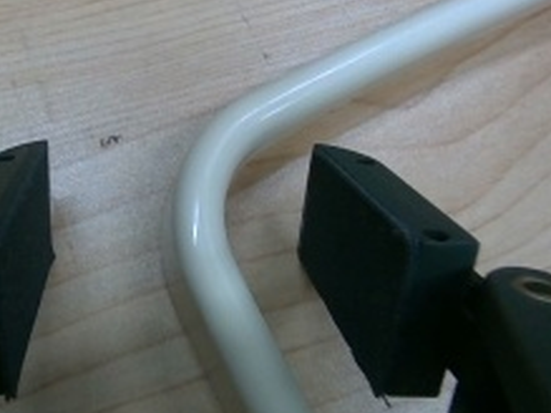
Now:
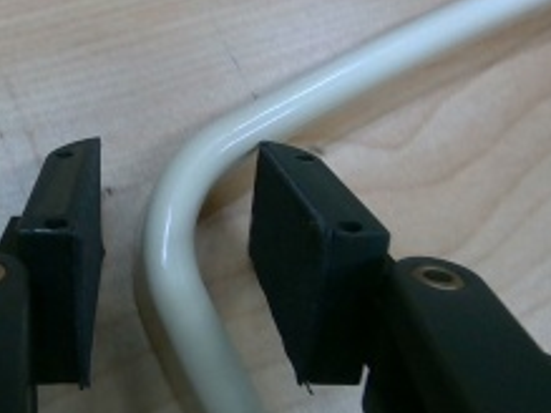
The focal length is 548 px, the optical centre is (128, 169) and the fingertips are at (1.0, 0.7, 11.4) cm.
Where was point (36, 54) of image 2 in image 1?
[52, 9]
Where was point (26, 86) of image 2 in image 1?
[41, 39]
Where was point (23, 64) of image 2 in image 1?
[39, 18]
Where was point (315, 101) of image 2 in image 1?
[339, 74]
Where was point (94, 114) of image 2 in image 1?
[105, 67]
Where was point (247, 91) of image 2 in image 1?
[258, 51]
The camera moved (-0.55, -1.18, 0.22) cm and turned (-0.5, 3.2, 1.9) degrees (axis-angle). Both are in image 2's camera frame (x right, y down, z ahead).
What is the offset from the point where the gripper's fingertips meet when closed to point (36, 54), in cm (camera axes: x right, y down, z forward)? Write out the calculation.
In image 1: (52, 9)
Lens distortion: small
Without the rotation = (52, 9) rotated by (0.5, -3.2, -1.9) degrees = (15, 5)
Disparity in y = 5 − 54 = -49 px
Pixels from centre = 5 − 169 = -164 px
Depth = (focal length × move down − pixels from centre × move ahead) ÷ disparity = (548 × (-1.18) − (-164) × 0.22) ÷ (-49) = (-646.64 − (-36.08)) ÷ (-49) = -610.56 ÷ (-49) = 12.5 cm
Right of the camera = (x − centre x) × depth ÷ focal length = (36 − 128) × 12.5 ÷ 548 = -2.1 cm
Down from the camera = (y − centre y) × depth ÷ focal length = (54 − 169) × 12.5 ÷ 548 = -2.6 cm
From the fingertips = (right, down, depth) − fingertips = (-2.1, -2.6, 12.5) − (1.0, 0.7, 11.4) = (-3.1, -3.3, 1.1) cm
Would closing now pinch that exact spot? no
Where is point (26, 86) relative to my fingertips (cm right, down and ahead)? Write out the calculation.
In image 1: (41, 39)
Lens distortion: small
Without the rotation = (41, 39) rotated by (0.5, -3.2, -1.9) degrees = (5, 36)
Disparity in y = 36 − 86 = -50 px
Pixels from centre = 36 − 169 = -133 px
Depth = (focal length × move down − pixels from centre × move ahead) ÷ disparity = (548 × (-1.18) − (-133) × 0.22) ÷ (-50) = (-646.64 − (-29.26)) ÷ (-50) = -617.38 ÷ (-50) = 12.3 cm
Right of the camera = (x − centre x) × depth ÷ focal length = (26 − 128) × 12.3 ÷ 548 = -2.3 cm
Down from the camera = (y − centre y) × depth ÷ focal length = (86 − 169) × 12.3 ÷ 548 = -1.9 cm
From the fingertips = (right, down, depth) − fingertips = (-2.3, -1.9, 12.3) − (1.0, 0.7, 11.4) = (-3.3, -2.6, 0.9) cm
Would closing now pinch that exact spot? no
